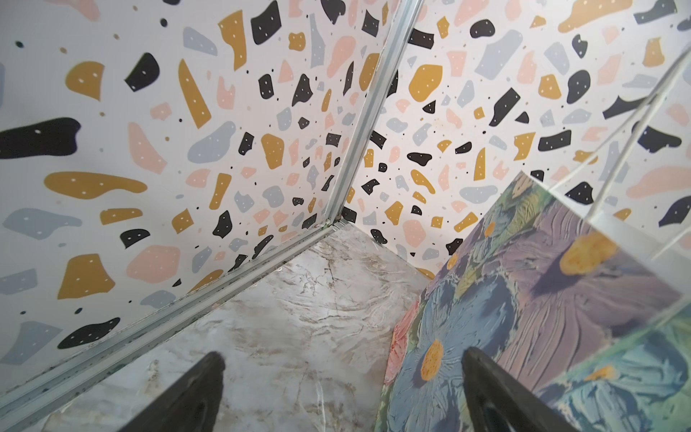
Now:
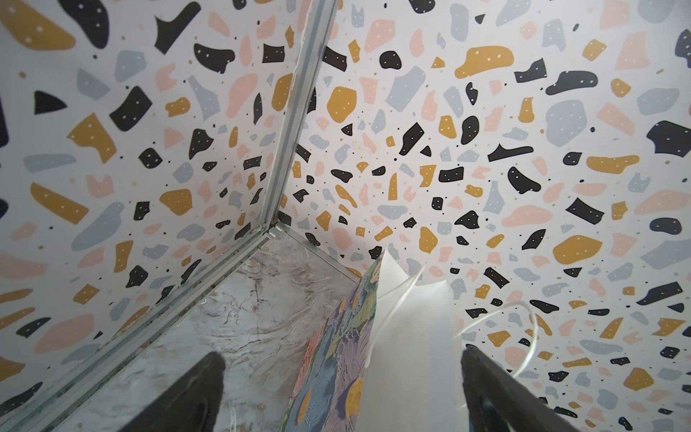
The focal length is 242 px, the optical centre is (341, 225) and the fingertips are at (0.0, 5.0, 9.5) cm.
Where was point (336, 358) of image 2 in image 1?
[488, 277]
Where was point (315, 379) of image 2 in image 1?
[443, 327]
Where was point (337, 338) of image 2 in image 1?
[469, 273]
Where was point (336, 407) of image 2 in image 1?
[530, 300]
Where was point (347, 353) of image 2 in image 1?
[515, 255]
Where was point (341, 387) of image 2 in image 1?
[528, 279]
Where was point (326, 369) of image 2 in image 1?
[468, 299]
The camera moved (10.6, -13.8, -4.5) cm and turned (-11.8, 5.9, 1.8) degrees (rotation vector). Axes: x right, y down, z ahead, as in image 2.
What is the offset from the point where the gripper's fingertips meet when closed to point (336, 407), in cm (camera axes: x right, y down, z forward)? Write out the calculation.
In image 1: (530, 300)
Lens distortion: small
Corrected for the turn = (530, 300) rotated by (11.8, -5.9, -1.8) degrees = (488, 240)
Disparity in y = 240 - 407 = -167 px
Pixels from centre = 240 - 225 = 15 px
Depth = (focal length * move down - pixels from centre * move ahead) / disparity = (242 * (-13.8) - 15 * (-4.5)) / (-167) = (-3339.6 - (-67.5)) / (-167) = -3272.1 / (-167) = 19.6 cm
Right of the camera ~ -0.4 cm
Down from the camera ~ 13.8 cm
From the fingertips = (right, down, depth) - fingertips = (-0.4, 13.8, 19.6) - (0.0, 5.0, 9.5) = (-0.4, 8.8, 10.1) cm
Would the fingertips close on that exact spot? no
